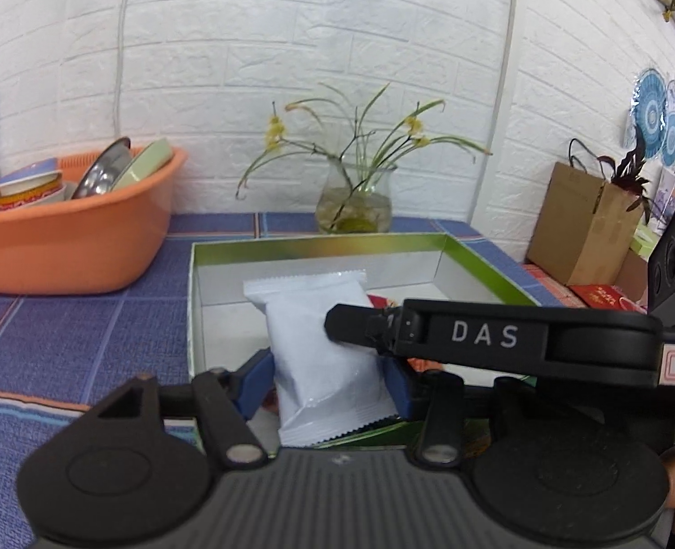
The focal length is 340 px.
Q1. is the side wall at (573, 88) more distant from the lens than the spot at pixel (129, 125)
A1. Yes.

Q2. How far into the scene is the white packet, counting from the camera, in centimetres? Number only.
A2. 15.1

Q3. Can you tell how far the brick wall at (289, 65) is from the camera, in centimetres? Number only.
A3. 43.3

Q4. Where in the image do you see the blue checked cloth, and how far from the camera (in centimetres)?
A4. (87, 326), 25.7 centimeters

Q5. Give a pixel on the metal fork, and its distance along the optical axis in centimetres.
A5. Not found.

